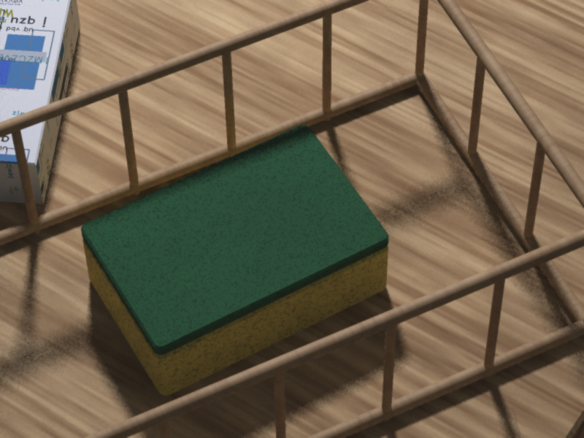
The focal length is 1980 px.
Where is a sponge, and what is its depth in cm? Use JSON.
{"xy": [235, 258], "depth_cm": 81.8}
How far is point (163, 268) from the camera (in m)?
0.815
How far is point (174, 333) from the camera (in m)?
0.797
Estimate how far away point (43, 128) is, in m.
0.871
